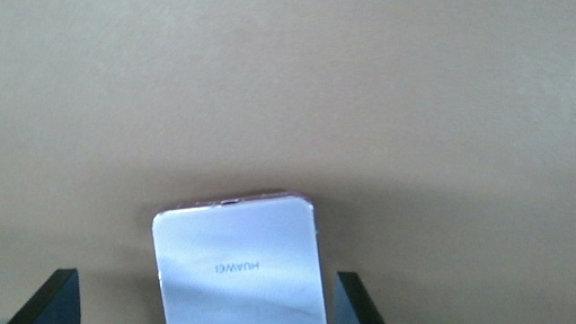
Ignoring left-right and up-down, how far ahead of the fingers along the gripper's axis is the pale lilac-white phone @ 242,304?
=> 1.6cm
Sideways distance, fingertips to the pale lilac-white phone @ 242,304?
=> right: 1.2cm
